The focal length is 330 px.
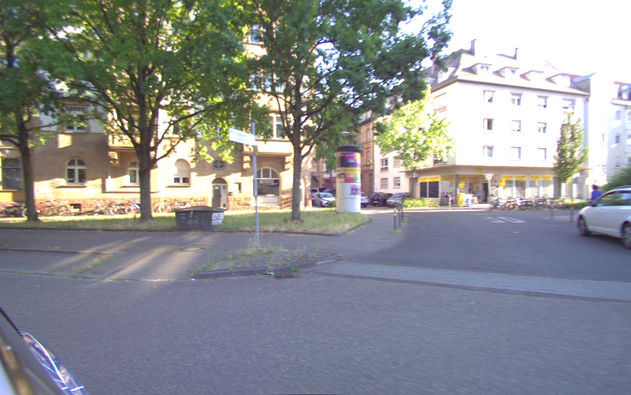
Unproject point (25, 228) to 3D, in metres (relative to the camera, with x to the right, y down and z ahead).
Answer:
(-12.79, 1.42, 14.70)

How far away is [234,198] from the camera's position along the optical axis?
86.4 ft

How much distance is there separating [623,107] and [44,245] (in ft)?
183

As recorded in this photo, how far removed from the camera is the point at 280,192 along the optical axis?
91.0ft

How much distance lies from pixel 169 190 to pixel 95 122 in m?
6.67

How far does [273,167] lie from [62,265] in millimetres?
20320

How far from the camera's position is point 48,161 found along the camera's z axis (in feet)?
73.8

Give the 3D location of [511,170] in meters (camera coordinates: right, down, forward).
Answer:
(21.36, -2.67, 34.80)

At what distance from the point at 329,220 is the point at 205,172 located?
15.0m

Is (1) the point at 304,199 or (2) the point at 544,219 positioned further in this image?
(1) the point at 304,199

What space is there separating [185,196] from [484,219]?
20.5m

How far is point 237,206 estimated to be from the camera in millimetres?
26399

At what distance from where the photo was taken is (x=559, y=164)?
3025 centimetres

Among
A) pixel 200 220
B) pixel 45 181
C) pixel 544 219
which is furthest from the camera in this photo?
pixel 45 181

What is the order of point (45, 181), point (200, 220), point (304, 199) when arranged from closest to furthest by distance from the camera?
1. point (200, 220)
2. point (45, 181)
3. point (304, 199)

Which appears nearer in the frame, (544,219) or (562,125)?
(544,219)

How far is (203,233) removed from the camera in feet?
38.1

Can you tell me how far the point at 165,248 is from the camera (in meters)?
8.87

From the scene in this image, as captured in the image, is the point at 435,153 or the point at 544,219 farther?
the point at 435,153

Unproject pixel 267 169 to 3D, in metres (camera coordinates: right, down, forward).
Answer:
(-3.95, -2.38, 29.62)

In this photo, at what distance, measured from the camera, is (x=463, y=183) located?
3320 centimetres

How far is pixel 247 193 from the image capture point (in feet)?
87.6

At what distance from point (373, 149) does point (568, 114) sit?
23.3 metres
